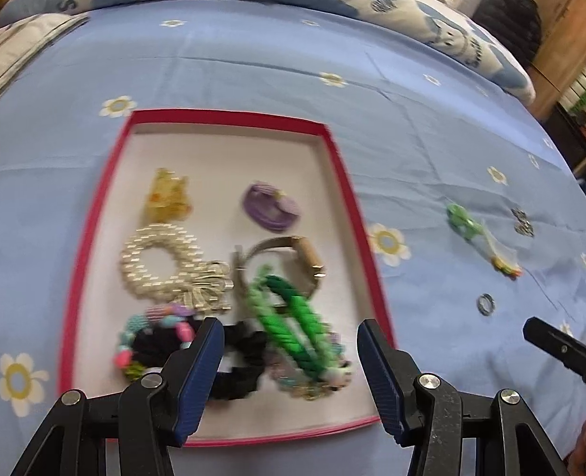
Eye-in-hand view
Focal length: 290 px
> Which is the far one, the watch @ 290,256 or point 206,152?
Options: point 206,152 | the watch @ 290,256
point 206,152
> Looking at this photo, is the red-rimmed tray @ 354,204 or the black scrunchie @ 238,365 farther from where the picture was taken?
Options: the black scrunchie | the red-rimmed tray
the red-rimmed tray
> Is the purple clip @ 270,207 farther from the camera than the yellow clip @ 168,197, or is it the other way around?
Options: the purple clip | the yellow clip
the purple clip
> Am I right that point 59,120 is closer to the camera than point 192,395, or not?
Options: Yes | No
No
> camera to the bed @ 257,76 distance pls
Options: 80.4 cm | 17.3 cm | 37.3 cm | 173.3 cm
37.3 cm
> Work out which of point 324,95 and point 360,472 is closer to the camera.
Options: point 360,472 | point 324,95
point 360,472
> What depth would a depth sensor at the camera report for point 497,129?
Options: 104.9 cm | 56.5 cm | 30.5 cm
56.5 cm
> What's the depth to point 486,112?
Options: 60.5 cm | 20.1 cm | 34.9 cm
60.5 cm
